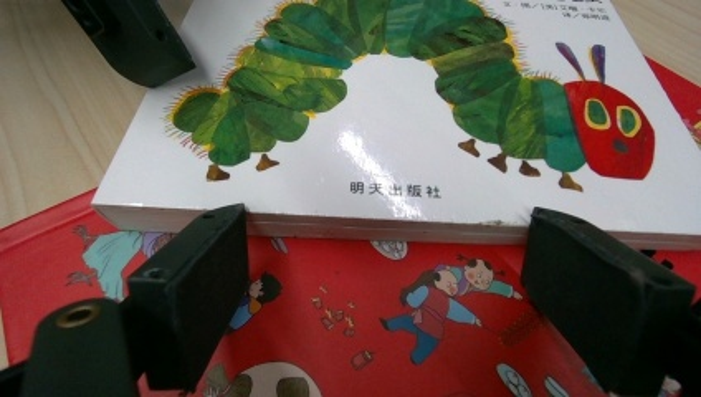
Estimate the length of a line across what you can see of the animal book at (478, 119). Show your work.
True size ~ 15.7 cm
Edges: (138, 110), (684, 125)
Apparent size = sqrt((684 - 138)**2 + (125 - 110)**2) = 546 px
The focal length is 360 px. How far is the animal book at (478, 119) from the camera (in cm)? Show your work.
Distance from the camera = focal length * true size / apparent size = 360 * 15.7 / 546 = 10.4 cm
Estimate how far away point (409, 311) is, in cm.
9.6
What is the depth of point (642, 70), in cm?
12.0
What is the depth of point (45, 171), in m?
0.133
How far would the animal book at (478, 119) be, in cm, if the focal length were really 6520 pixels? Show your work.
Distance from the camera = focal length * true size / apparent size = 6520 * 15.7 / 546 = 187.5 cm
